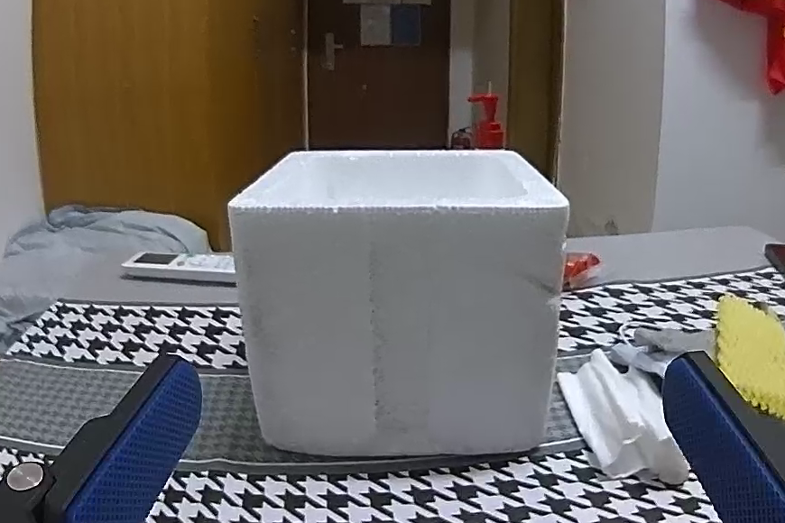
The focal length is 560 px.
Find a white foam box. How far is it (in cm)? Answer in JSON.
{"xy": [399, 284], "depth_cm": 28.4}
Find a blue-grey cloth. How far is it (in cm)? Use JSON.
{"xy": [48, 252], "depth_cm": 121.3}
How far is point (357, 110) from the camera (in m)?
4.001
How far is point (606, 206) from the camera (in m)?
1.885
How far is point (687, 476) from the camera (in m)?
0.274
